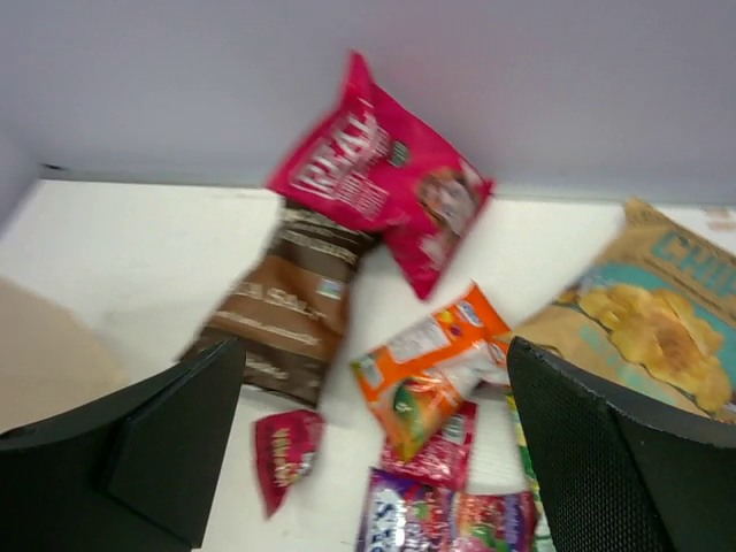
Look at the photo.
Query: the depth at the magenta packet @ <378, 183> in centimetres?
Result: 50.6
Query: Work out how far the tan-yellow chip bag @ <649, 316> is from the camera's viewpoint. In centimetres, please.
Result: 37.5
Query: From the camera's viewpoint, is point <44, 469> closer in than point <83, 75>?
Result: Yes.
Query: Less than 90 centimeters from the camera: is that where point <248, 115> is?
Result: Yes.
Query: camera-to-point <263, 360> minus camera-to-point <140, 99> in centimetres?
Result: -17.2
